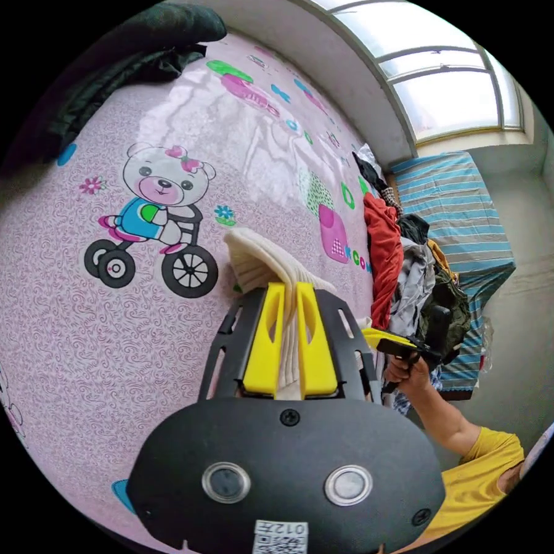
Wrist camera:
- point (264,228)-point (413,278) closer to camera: point (264,228)
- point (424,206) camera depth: 1.123 m
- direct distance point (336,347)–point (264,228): 0.193 m
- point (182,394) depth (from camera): 0.128 m
